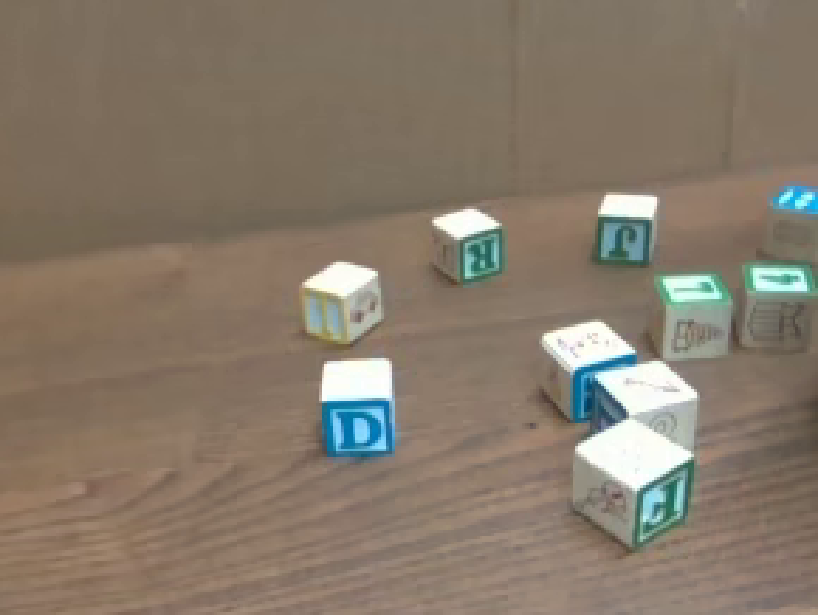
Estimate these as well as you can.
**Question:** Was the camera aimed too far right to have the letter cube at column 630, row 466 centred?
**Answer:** no

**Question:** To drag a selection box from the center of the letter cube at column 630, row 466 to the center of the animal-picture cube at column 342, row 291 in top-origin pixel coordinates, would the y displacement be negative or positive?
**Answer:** negative

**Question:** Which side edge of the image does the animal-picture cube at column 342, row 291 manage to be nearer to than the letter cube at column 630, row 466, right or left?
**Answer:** left

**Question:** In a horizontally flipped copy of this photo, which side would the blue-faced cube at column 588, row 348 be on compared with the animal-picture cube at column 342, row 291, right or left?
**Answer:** left

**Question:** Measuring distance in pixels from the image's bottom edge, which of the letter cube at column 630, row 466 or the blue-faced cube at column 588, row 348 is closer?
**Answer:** the letter cube

